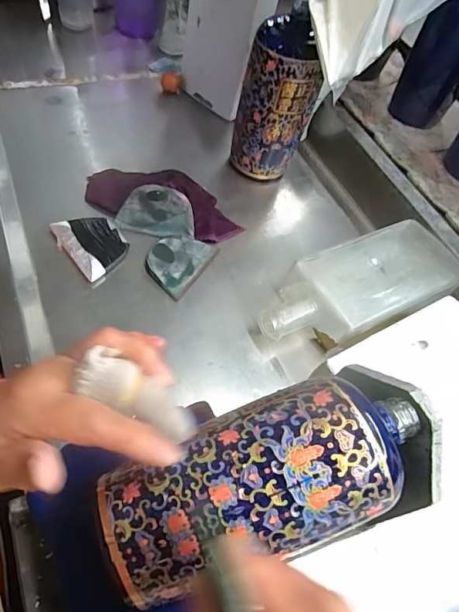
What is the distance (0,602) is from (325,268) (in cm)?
37.8

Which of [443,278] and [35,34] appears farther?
[35,34]

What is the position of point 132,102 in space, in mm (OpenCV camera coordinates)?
(-145, -300, 640)

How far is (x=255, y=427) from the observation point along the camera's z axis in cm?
24.1

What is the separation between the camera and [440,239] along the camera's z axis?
0.508m

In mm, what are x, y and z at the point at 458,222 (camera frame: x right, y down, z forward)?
(265, -97, 547)

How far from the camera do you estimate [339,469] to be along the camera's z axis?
0.227m

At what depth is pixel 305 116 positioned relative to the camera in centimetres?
50.0

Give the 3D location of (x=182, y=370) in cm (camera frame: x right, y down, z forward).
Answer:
(-4.4, 5.9, 39.3)

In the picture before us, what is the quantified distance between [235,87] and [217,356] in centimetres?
39.3

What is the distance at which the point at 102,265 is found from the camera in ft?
1.410

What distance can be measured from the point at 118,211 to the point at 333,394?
1.071 feet

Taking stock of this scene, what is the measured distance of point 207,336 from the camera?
0.417 meters

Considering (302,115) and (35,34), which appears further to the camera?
(35,34)

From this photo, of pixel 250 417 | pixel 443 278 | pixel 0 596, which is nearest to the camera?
pixel 250 417

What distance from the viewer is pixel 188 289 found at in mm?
443

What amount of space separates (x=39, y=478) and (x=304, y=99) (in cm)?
44.3

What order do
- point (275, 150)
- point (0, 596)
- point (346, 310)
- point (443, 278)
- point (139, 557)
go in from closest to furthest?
point (139, 557) → point (0, 596) → point (346, 310) → point (443, 278) → point (275, 150)

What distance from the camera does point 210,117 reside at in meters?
0.635

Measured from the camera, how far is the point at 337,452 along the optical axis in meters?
0.229

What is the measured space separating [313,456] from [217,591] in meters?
0.089

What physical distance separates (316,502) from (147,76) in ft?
2.208

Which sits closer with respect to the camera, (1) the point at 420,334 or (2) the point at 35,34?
(1) the point at 420,334
